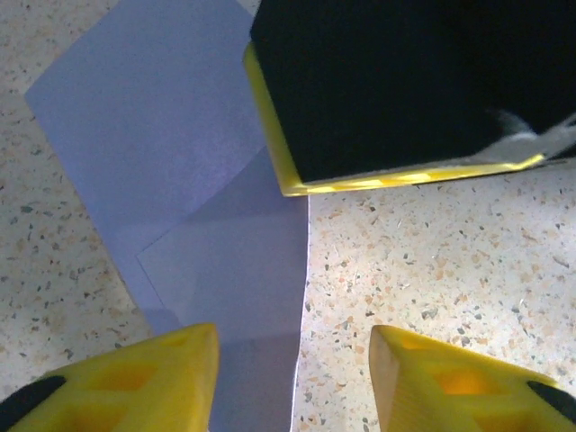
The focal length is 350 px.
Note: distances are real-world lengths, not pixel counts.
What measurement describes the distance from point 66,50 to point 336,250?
0.161 metres

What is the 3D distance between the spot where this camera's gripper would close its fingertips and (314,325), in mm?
33

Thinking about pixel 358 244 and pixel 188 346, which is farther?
pixel 358 244

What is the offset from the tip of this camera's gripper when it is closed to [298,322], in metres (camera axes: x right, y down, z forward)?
(0.002, 0.004, 0.032)

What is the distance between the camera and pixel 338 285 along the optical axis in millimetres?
130

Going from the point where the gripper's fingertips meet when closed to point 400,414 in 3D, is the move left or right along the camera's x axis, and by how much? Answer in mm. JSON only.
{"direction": "right", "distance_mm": 22}

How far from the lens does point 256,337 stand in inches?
4.85

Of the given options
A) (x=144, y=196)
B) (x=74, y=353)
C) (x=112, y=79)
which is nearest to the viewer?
(x=74, y=353)

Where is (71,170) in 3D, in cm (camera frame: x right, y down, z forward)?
(-9.1, -1.9, 14.6)

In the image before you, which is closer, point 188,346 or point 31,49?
point 188,346

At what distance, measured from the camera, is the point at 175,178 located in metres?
0.145

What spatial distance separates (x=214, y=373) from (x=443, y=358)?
0.059m

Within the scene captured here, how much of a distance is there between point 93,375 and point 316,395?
7.5 centimetres

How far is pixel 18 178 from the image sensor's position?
14.5cm

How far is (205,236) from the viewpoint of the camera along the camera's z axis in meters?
0.136

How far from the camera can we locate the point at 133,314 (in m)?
0.126

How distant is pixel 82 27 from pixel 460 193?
0.196m

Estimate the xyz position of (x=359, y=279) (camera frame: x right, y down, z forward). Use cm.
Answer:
(2.7, 2.4, 13.0)

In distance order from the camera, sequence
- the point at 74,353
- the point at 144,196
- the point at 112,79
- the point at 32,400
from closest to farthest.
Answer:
the point at 32,400, the point at 74,353, the point at 144,196, the point at 112,79

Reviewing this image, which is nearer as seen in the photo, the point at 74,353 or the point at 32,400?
the point at 32,400

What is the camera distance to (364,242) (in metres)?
0.135

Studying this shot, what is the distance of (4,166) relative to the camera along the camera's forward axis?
0.481 feet

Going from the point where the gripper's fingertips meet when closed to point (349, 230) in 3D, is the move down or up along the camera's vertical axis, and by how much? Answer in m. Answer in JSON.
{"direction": "up", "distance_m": 0.028}

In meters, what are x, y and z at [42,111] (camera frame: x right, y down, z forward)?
(-0.111, -0.047, 0.156)

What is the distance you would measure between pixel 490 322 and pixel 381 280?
0.041 m

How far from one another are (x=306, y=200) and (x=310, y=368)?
6.2 cm

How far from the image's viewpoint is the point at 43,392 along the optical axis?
0.198 feet
